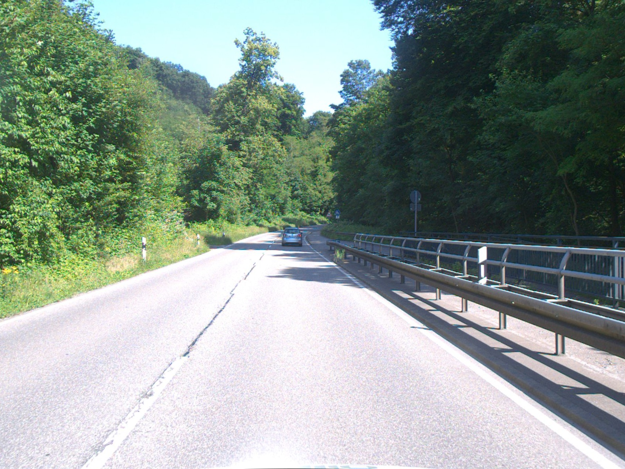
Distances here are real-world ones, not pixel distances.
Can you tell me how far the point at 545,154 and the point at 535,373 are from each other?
789 inches

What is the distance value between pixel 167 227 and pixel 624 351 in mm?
38899

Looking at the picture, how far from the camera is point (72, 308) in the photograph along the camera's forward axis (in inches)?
485

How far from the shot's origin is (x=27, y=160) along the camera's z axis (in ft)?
46.9

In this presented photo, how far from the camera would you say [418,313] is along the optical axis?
11546 mm

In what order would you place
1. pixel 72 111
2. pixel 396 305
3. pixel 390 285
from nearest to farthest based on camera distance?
pixel 396 305, pixel 390 285, pixel 72 111

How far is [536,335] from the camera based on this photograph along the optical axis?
8.73m

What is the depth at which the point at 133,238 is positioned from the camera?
2769 cm

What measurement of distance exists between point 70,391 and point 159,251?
75.7 ft

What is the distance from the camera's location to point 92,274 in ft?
59.1

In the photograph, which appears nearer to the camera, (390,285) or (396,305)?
(396,305)

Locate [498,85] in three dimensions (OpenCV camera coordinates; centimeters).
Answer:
(675, -517, 2305)

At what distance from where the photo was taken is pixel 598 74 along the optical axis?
19.8 m

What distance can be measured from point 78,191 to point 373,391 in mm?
16989

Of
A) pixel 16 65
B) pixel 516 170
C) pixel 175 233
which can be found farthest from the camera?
pixel 175 233

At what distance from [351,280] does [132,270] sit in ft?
24.8

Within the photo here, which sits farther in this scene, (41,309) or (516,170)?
(516,170)

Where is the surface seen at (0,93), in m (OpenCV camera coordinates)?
(-6.98, -3.01, 13.88)

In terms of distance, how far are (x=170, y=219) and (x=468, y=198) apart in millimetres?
21684

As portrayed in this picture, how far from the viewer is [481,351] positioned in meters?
7.87

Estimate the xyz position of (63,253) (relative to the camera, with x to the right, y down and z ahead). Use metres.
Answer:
(-6.84, 0.48, 17.11)

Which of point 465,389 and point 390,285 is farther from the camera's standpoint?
point 390,285

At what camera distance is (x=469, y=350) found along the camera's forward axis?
8.21m
